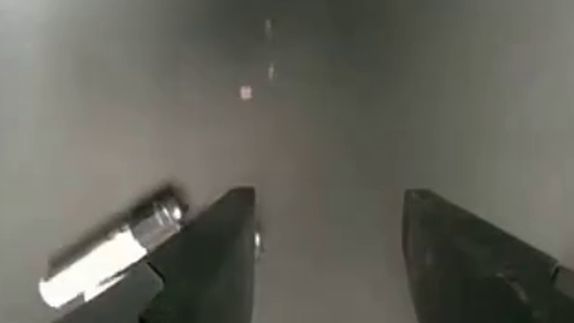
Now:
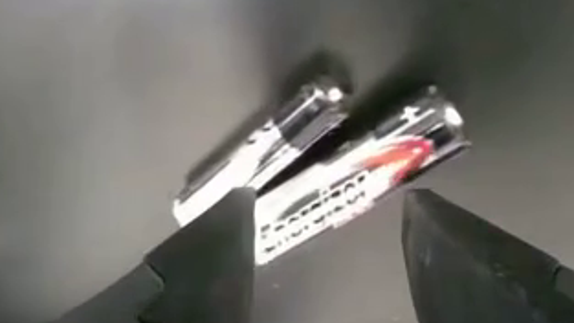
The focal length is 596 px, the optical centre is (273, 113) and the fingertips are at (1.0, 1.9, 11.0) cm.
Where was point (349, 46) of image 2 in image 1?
[191, 181]
